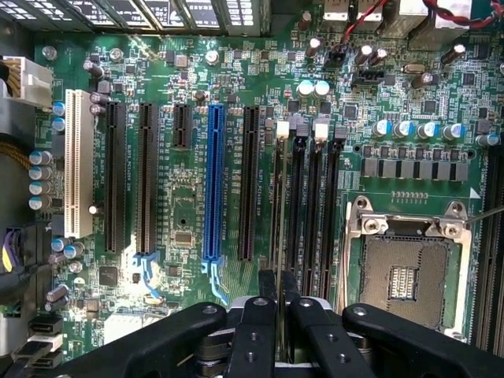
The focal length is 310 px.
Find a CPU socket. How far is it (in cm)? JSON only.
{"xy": [406, 271], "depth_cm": 18.4}
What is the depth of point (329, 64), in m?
0.17
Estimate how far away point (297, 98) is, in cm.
18.2
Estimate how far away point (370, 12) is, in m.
0.14
